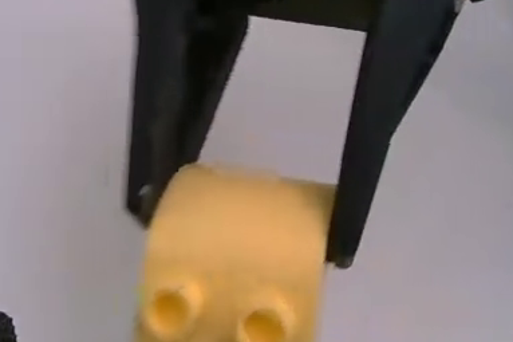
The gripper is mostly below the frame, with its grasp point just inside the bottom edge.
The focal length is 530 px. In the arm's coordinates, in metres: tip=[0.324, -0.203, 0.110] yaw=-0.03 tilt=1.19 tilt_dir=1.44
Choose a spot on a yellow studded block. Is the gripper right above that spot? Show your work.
Yellow studded block: pixel (235, 258)
Where the gripper would land: (271, 338)
Error right in the picture ≈ -0.010 m
Error up in the picture ≈ 0.007 m
Picture right, in the arm's axes = (cos(yaw), sin(yaw)) = (cos(-0.03), sin(-0.03)) = (1.000, -0.030)
Picture up, in the arm's axes = (-sin(yaw), cos(yaw)) = (0.030, 1.000)
Move = error right · picture right + error up · picture up = -0.010 · (1.000, -0.030) + 0.007 · (0.030, 1.000) = (-0.010, 0.007) m
Target = tip + move = (0.324, -0.203) + (-0.010, 0.007) = (0.314, -0.196) m
Distance to move = √((-0.010)² + 0.007²) = 0.012 m
Lined up (within 0.02 m)? 0.012 < 0.02, so yes
